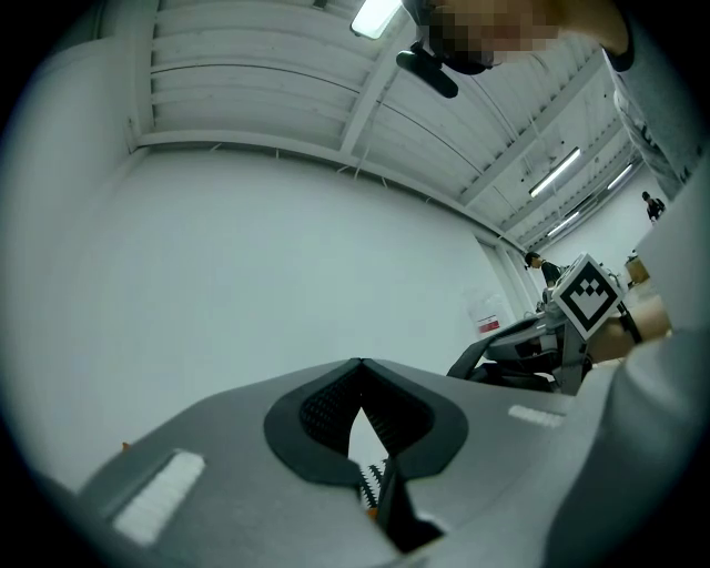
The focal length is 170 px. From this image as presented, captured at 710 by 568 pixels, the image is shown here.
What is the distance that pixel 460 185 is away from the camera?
6.176 ft

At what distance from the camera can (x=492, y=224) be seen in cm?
253.0

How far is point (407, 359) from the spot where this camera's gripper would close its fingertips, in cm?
79.6

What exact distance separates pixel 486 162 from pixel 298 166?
2241mm

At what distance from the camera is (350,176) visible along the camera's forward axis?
1433 mm

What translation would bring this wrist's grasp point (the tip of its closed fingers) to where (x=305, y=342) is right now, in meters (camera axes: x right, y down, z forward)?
(-0.213, 0.192, 0.531)

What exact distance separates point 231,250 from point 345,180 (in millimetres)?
1144

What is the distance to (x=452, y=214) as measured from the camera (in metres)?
2.147

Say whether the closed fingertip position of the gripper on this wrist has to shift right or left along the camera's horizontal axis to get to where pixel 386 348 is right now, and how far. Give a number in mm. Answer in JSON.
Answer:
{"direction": "right", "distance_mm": 138}

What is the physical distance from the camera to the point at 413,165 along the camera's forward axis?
5.153 feet

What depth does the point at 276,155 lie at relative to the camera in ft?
3.610

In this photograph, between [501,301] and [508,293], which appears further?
[508,293]

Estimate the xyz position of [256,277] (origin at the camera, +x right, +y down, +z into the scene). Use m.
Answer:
(-0.436, -0.017, 0.672)

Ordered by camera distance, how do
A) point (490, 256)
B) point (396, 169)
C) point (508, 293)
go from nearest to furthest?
1. point (396, 169)
2. point (508, 293)
3. point (490, 256)

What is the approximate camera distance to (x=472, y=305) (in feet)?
3.752

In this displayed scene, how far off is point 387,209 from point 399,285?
77.3 centimetres

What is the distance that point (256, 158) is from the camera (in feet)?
3.495

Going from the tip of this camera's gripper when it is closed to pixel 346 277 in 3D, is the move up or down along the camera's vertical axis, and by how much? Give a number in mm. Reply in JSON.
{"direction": "up", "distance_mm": 74}

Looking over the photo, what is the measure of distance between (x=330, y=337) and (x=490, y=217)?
11.719 feet

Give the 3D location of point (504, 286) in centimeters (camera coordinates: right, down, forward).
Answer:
(254.3, 8.8, 233.7)

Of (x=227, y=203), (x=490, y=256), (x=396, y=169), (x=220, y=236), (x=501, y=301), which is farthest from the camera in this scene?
(x=490, y=256)

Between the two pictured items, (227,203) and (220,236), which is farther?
(227,203)

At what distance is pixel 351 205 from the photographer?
1.204 metres

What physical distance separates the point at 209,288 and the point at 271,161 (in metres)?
1.157

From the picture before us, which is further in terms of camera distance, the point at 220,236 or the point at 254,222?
the point at 254,222

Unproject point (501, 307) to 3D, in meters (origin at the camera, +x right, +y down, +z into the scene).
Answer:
(1.066, 0.192, 0.995)

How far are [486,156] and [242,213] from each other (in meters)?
2.627
